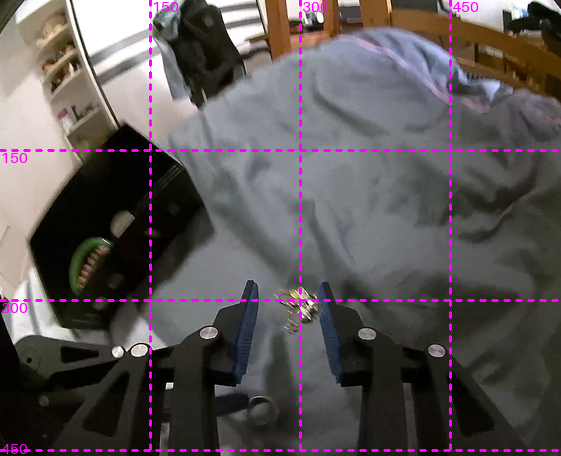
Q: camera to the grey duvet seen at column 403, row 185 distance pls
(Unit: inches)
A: I'd say 6.8 inches.
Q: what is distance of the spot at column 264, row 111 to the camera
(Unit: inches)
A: Estimated at 10.3 inches.
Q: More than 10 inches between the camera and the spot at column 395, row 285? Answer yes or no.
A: No
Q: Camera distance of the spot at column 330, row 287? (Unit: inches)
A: It's about 5.3 inches away.
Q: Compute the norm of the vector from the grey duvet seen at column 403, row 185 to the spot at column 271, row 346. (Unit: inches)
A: Roughly 6.2 inches.
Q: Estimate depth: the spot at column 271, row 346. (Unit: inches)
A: It's 5.0 inches away.
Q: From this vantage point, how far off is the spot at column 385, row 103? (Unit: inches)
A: The spot at column 385, row 103 sits about 9.8 inches away.
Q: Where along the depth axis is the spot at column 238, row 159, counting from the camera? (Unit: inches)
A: Estimated at 8.1 inches.
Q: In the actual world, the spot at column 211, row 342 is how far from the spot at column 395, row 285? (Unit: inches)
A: Roughly 3.7 inches.
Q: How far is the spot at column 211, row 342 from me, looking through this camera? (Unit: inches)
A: Its depth is about 2.8 inches.
